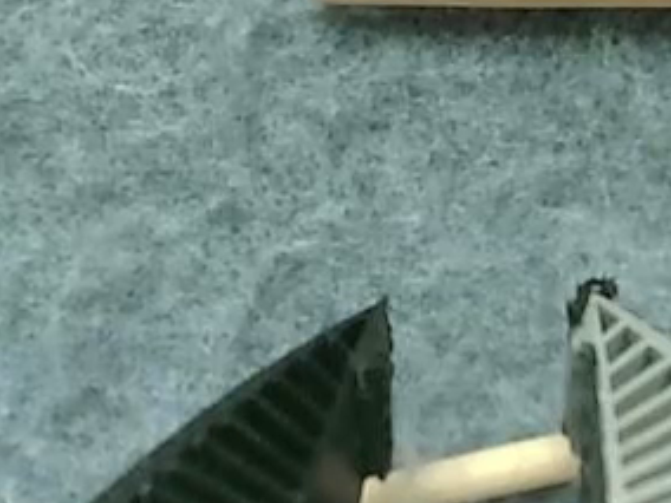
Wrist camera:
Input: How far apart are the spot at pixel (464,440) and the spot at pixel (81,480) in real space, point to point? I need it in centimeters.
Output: 4.9cm
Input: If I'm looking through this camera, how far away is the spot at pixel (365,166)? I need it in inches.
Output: 5.4in
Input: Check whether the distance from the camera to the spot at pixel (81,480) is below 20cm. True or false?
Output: true
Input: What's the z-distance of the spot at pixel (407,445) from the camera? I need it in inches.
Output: 5.3in
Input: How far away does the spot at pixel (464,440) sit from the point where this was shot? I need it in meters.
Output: 0.133m
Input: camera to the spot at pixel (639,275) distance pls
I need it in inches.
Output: 5.1in
